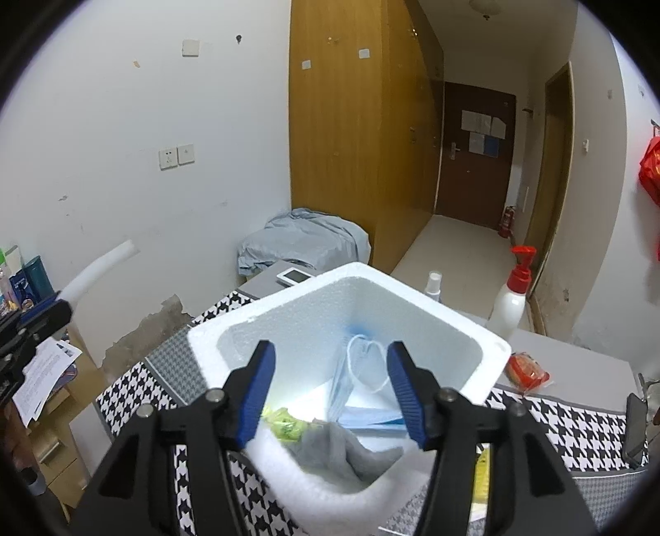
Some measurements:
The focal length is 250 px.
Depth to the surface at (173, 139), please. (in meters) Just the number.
0.765
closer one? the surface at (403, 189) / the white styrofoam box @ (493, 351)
white styrofoam box @ (493, 351)
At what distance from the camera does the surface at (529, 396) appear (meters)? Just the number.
0.254
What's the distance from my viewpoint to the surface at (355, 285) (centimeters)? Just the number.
23.7
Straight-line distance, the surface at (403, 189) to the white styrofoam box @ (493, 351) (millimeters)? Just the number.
1739
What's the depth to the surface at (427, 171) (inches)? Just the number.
94.7
